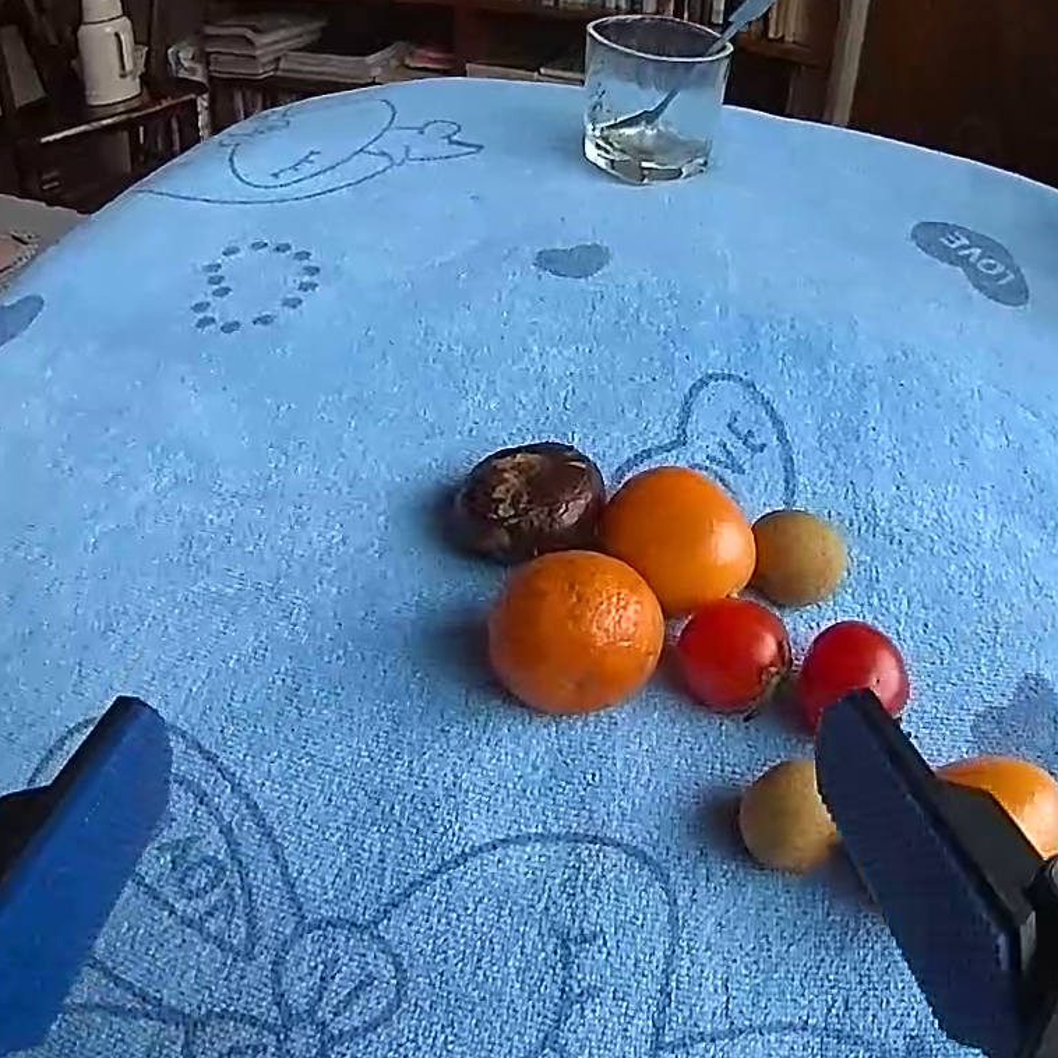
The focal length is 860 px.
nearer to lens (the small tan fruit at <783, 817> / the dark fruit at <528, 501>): small tan fruit
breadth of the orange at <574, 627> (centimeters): 3.9
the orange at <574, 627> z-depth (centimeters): 18.2
